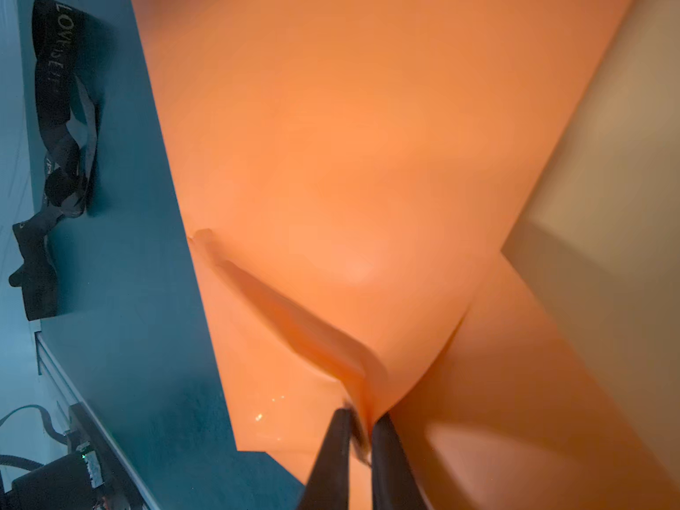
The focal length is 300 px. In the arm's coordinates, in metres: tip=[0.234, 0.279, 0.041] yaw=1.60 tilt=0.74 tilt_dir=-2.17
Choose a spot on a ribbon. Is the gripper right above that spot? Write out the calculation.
Ribbon: pixel (60, 151)
Going straight down, the gripper lands at: (370, 409)
Gap right in the image ≈ -0.368 m
Gap up in the image ≈ 0.139 m
Image right, in the arm's axes = (cos(yaw), sin(yaw)) = (cos(1.60), sin(1.60)) = (-0.029, 1.000)
Image up, in the arm's axes = (-sin(yaw), cos(yaw)) = (-1.000, -0.029)
Move = gap right × image right + gap up × image up = -0.368 × (-0.029, 1.000) + 0.139 × (-1.000, -0.029) = (-0.128, -0.372) m
Goal = tip + move = (0.234, 0.279) + (-0.128, -0.372) = (0.106, -0.093) m
Distance to move = √((-0.128)² + (-0.372)²) = 0.393 m
Lined up (within 0.02 m)? 0.393 ≥ 0.02, so no
